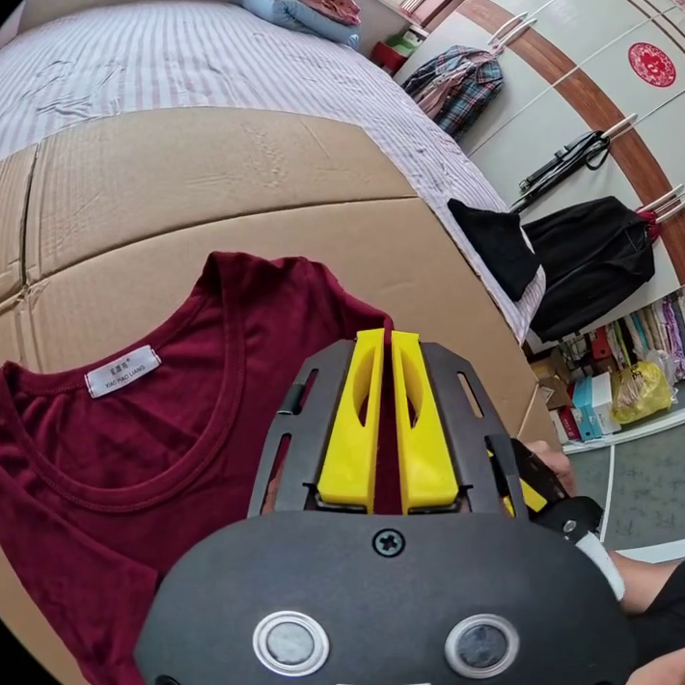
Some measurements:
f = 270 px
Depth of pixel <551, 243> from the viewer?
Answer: 2.215 m.
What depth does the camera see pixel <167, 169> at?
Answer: 0.478 m.
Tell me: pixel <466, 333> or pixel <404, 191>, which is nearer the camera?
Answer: Pixel <466, 333>.
